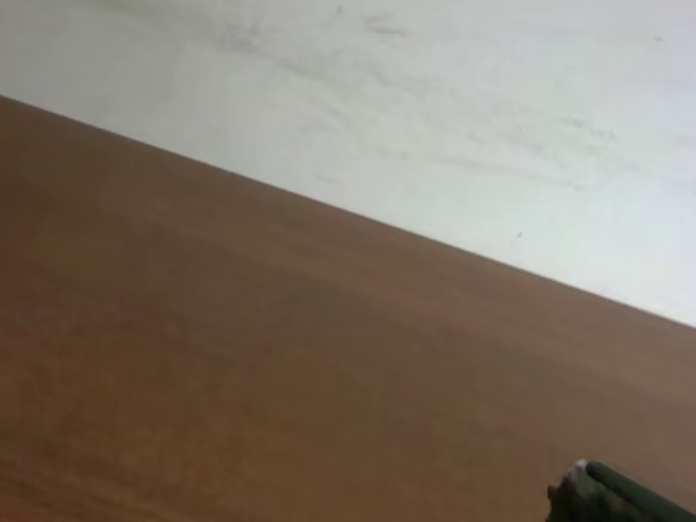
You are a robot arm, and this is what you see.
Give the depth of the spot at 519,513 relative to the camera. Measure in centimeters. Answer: Estimated at 36.0 centimeters.
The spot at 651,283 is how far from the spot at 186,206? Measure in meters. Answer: 0.441 meters or so.
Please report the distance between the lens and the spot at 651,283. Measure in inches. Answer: The camera is 25.3 inches from the spot at 651,283.
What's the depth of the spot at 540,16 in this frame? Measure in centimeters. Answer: About 54.5 centimeters.
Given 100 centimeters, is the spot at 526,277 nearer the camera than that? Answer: Yes.
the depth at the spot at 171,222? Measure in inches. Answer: I'd say 20.0 inches.
